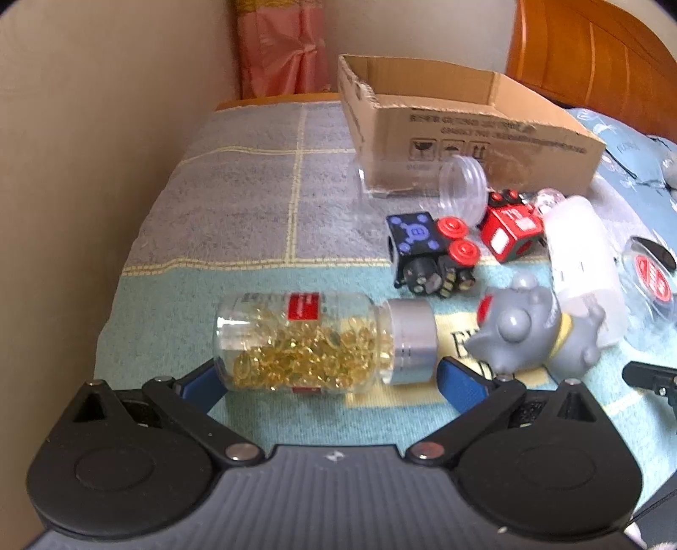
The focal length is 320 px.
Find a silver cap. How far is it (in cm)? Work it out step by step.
Position in the image: (412, 317)
Edges: (409, 383), (410, 299)
Apparent size = √((410 − 409)² + (383 − 299)²) = 84 px
Actual size ≈ 3.6 cm
Distance = focal length × actual size / apparent size = 320 × 3.6 / 84 = 13.7 cm
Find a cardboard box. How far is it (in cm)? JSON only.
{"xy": [412, 113], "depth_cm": 18.7}
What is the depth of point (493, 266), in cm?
20.0
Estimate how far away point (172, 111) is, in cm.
37.5
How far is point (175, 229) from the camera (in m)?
0.21
